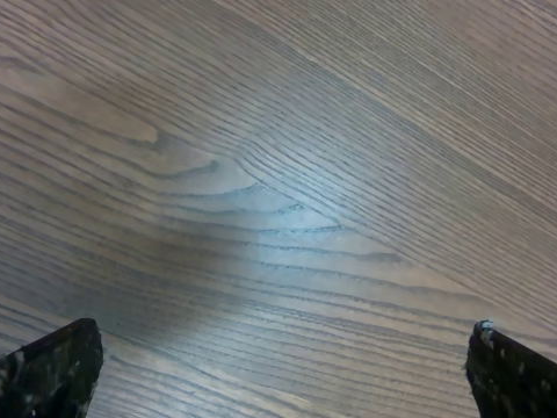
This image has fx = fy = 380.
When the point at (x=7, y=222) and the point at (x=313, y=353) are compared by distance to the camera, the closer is the point at (x=7, y=222).
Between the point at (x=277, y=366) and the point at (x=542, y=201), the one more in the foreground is the point at (x=277, y=366).
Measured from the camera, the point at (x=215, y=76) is 23.8 centimetres away.
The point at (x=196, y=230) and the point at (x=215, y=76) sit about 9.7 centimetres from each other.
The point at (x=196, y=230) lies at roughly 23.7 centimetres from the camera.
